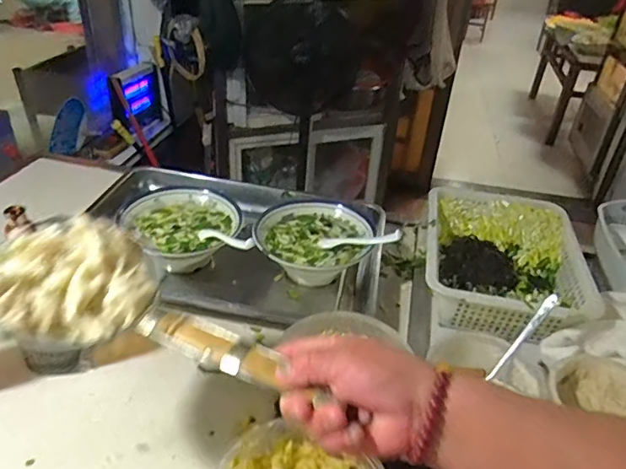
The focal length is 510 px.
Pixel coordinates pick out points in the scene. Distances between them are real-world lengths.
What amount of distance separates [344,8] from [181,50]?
0.755 metres

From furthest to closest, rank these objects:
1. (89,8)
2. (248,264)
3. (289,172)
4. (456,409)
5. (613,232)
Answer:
(289,172) > (89,8) > (613,232) > (248,264) > (456,409)

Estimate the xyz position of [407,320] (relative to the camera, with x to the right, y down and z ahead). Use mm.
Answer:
(150, 138, 808)

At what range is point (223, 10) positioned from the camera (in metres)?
1.779

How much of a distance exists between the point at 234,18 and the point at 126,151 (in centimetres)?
64.5

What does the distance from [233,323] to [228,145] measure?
1.692 metres

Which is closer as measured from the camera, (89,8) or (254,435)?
(254,435)

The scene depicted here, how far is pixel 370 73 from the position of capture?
2.551 m

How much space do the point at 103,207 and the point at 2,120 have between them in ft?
4.114

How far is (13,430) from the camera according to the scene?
575 mm

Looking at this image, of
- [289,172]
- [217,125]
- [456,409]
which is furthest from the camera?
[289,172]

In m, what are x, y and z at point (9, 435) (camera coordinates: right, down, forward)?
(-0.340, 0.226, 0.570)

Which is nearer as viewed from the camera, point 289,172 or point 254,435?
point 254,435

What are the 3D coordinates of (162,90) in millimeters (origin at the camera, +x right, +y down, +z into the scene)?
(-643, -614, 2171)

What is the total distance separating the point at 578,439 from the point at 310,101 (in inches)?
83.46

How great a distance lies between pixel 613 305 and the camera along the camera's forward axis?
787mm

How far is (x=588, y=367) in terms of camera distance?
663 mm

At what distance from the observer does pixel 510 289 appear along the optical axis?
833mm

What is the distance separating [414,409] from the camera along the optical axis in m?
0.343

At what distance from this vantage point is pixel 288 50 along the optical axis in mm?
2063

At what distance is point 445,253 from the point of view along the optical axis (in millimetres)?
863

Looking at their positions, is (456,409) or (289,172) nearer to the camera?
(456,409)

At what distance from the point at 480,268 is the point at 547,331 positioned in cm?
14.8
